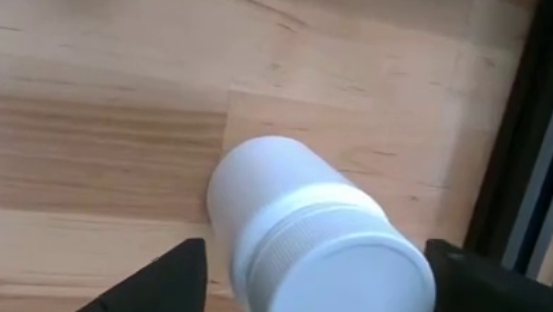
> Hey, which is nearer the camera, the spot at pixel (148, 83) or the spot at pixel (447, 21)?
The spot at pixel (148, 83)
> What is the distance between the camera and the spot at pixel (468, 65)?
Approximately 6.5 in
> Is distance camera to the spot at pixel (465, 217) smaller than 10 in? Yes or no?
Yes
> How far into the scene is the spot at pixel (357, 44), counting from the camera?
Approximately 6.0 in
> What's the spatial distance between the spot at pixel (465, 217) and the spot at pixel (174, 52)?
Approximately 5.1 in
> What distance separates the spot at pixel (174, 52) from the camera?
Approximately 5.4 in
> Distance of the spot at pixel (96, 118) from the lens?
Approximately 5.3 in
> What's the length of the vector from the spot at pixel (148, 83) to the spot at pixel (447, 21)?
Approximately 4.0 in
